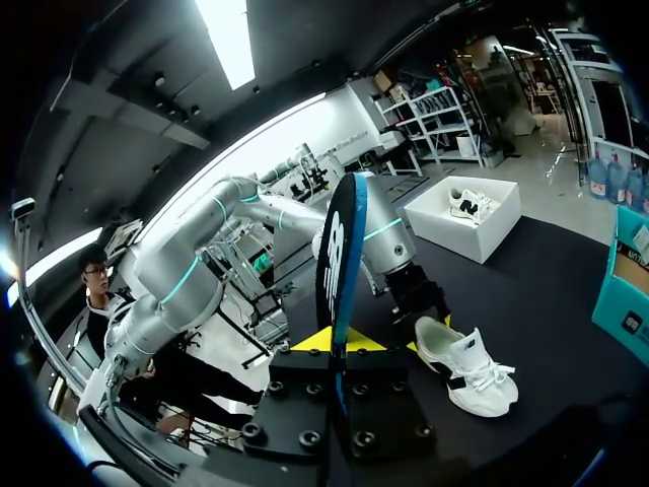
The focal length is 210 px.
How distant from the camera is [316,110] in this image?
156.24 inches

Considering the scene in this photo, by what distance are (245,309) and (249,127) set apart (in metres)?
3.728

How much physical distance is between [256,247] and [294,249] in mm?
2941

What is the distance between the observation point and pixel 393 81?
332.2 cm

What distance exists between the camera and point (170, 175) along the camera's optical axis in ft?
11.393

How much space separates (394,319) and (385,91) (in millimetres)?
5107

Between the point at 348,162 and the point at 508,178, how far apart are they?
2.798 metres

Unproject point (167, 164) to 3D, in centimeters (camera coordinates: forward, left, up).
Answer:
(336.3, 389.5, 192.2)

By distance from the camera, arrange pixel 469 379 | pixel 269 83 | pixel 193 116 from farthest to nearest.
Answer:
pixel 269 83
pixel 193 116
pixel 469 379

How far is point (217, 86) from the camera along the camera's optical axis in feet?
7.643

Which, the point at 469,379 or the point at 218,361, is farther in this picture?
the point at 218,361

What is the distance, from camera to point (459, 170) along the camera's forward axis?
2.996 meters

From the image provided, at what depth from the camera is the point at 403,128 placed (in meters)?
4.132

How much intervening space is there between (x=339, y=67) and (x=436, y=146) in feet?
9.638

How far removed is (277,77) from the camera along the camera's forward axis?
3264 millimetres

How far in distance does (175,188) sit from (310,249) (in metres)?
4.349

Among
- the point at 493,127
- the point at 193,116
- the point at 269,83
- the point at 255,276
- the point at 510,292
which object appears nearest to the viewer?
the point at 510,292

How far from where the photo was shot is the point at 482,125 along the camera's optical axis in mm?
2339

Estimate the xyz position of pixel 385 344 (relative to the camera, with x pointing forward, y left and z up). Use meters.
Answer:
(0.543, -0.128, -0.264)

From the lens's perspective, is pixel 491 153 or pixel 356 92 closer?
pixel 491 153

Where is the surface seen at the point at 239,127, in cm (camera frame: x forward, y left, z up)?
(367.3, 215.1, 263.4)

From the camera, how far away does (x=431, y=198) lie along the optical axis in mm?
849

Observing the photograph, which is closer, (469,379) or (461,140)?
(469,379)
